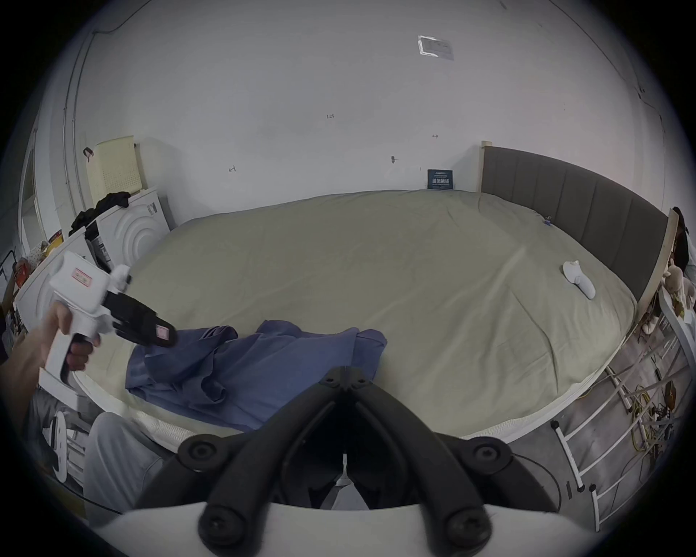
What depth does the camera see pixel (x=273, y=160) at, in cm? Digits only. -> 103.4
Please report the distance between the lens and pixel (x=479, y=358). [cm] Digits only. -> 24.6
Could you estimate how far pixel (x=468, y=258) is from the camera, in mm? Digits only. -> 452
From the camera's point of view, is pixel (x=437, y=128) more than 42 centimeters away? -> yes
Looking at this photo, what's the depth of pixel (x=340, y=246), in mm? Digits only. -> 547
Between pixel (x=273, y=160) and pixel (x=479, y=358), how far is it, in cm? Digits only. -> 129.6
